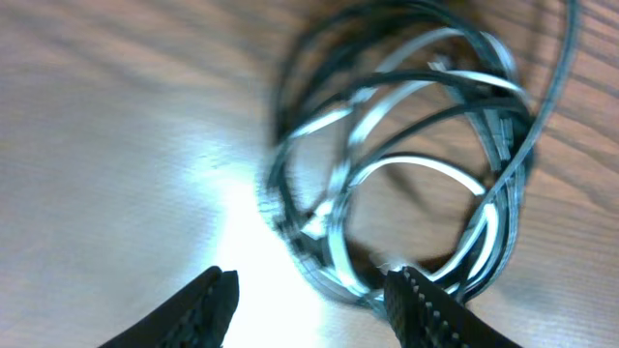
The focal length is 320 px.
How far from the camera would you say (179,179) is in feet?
0.511

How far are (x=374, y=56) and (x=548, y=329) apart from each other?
0.216m

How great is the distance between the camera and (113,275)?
175mm

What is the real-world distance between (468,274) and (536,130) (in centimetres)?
8.7

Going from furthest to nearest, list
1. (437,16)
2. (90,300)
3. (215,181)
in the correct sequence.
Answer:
(90,300) > (215,181) > (437,16)

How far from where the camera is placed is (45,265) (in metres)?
0.170

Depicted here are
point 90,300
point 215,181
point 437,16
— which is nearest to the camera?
point 437,16

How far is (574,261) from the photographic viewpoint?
0.189 m

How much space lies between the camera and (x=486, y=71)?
0.472 ft

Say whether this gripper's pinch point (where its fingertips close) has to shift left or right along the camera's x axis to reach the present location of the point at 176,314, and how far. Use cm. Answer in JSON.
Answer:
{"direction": "left", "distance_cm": 2.7}

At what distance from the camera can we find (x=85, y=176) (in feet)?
0.501

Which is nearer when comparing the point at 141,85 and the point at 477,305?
the point at 141,85

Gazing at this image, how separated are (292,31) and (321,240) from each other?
4.15 inches

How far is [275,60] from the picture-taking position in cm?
13.8

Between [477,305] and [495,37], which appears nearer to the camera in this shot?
[495,37]

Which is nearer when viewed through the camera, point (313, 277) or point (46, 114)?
point (46, 114)

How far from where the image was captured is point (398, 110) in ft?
0.488

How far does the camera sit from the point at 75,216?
0.160m

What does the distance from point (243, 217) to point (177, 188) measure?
0.036 metres

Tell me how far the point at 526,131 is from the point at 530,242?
0.069 meters

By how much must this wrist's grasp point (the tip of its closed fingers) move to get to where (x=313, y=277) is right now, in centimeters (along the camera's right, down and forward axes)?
(0.2, 2.6, 8.7)

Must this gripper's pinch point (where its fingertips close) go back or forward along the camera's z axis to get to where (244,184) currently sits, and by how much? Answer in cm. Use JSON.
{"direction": "forward", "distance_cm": 6.3}

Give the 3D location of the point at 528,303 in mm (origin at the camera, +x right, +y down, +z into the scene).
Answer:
(139, 82, 199)

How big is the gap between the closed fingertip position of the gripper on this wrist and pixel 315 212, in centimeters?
7.3

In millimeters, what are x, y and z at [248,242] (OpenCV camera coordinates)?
(-35, 37, 171)

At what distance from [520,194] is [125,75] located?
205 millimetres

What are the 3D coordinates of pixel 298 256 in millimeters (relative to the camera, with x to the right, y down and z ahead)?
(-8, 46, 177)
